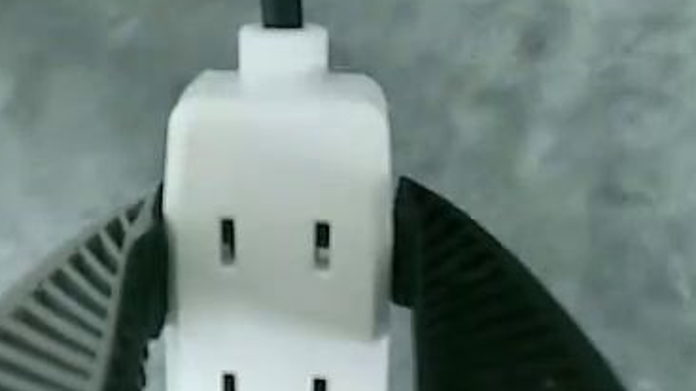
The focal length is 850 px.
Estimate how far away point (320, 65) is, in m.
0.117
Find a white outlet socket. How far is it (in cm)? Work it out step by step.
Position in the image: (275, 184)
Opposite edges: (169, 238), (392, 238)
Size in pixels = 392 − 169 = 223 px
True size ≈ 3.0 cm
Depth = focal length × true size / size in pixels = 850 × 3.0 / 223 = 11.4 cm
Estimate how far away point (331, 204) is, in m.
0.112
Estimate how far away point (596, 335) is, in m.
0.152
